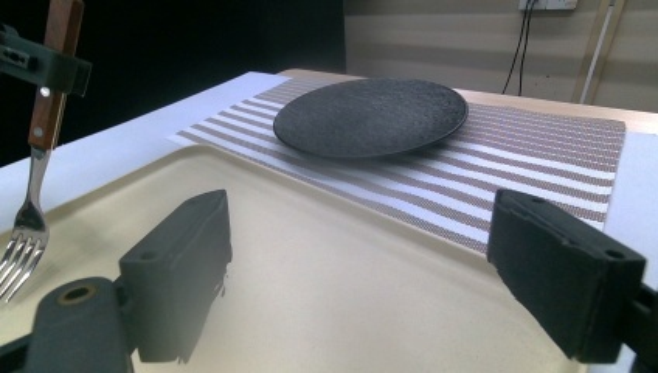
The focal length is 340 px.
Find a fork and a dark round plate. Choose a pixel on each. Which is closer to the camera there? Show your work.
Fork: pixel (28, 241), depth ~ 24.2 cm
Dark round plate: pixel (363, 118), depth ~ 38.6 cm
Comparison: 24.2 < 38.6
Closer: fork
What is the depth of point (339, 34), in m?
1.355
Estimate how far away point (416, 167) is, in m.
0.304
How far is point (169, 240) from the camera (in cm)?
7.0
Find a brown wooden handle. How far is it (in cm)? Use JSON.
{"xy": [48, 112], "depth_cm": 20.4}
